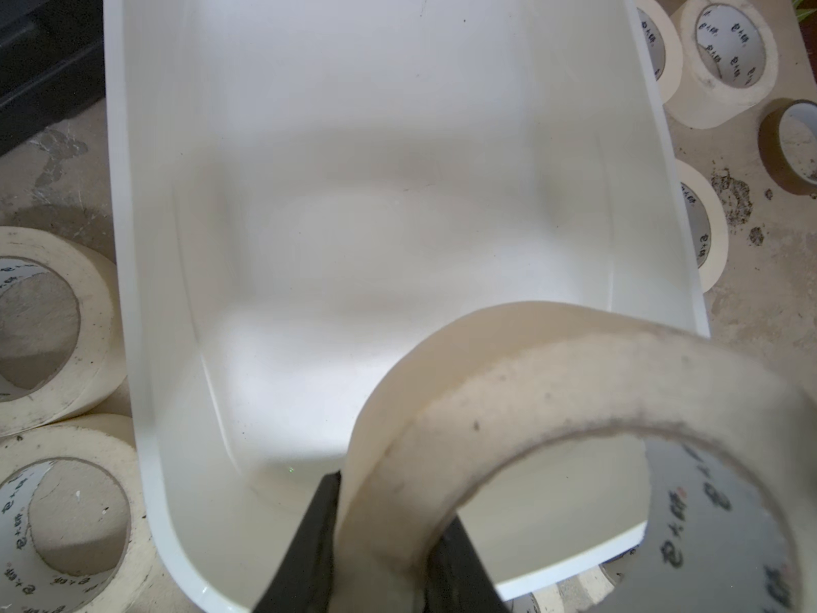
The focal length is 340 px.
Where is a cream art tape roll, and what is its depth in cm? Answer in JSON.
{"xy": [705, 211], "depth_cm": 29.7}
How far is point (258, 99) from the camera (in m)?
0.277
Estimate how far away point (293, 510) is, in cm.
22.8
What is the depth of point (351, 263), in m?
0.273
